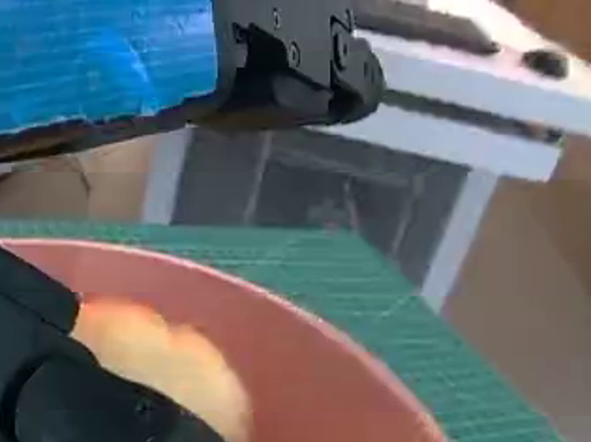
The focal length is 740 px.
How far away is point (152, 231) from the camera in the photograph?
18.43 inches

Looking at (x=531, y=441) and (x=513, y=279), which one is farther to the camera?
(x=513, y=279)

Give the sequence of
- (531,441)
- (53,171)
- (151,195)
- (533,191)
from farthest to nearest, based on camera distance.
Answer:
(533,191)
(53,171)
(151,195)
(531,441)

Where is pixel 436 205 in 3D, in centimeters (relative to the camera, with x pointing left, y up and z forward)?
(-26.4, 3.0, 143.6)

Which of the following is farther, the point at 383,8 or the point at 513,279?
the point at 513,279

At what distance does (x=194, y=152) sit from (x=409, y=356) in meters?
0.964

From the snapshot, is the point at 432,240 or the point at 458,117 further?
the point at 432,240

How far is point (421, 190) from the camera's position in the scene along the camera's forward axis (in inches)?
55.95

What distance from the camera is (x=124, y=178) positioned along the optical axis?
2087 millimetres

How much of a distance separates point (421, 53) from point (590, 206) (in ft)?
7.428

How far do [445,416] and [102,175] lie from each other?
5.993ft

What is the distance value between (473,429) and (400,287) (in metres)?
0.134

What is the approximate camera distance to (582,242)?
2713 millimetres

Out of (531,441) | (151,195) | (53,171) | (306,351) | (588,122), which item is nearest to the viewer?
(306,351)

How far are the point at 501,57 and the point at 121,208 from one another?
112.7cm

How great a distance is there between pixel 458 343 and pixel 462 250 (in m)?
1.057

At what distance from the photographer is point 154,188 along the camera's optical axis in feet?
4.307

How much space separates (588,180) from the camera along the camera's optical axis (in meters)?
3.375

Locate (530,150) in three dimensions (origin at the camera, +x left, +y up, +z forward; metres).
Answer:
(-0.332, 0.100, 1.091)

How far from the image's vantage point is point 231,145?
132.9 cm

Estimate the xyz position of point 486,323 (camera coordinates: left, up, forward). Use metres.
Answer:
(-0.513, -0.278, 2.048)

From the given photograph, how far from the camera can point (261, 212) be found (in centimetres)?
140.3

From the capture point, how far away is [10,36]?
66 millimetres
